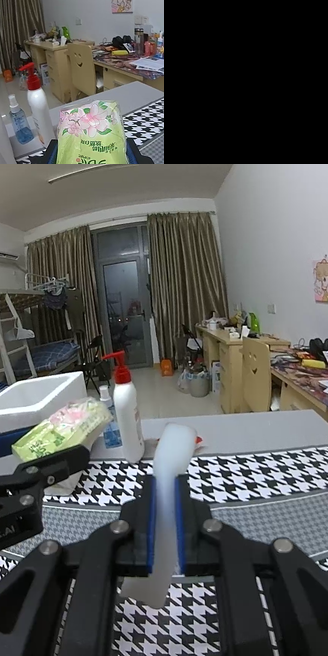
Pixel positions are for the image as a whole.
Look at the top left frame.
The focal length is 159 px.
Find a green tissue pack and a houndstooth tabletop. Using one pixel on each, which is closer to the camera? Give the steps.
Green tissue pack: at (91, 149), depth ≈ 11.0 cm
Houndstooth tabletop: at (152, 126), depth ≈ 41.6 cm
Compare the depths: 11.0 < 41.6
Closer: green tissue pack
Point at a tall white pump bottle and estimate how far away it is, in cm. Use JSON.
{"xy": [38, 110], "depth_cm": 30.7}
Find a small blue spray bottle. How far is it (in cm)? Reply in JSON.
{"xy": [18, 121], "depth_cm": 35.2}
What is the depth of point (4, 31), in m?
2.89
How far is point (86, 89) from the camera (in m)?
1.30
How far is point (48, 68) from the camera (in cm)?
207.9
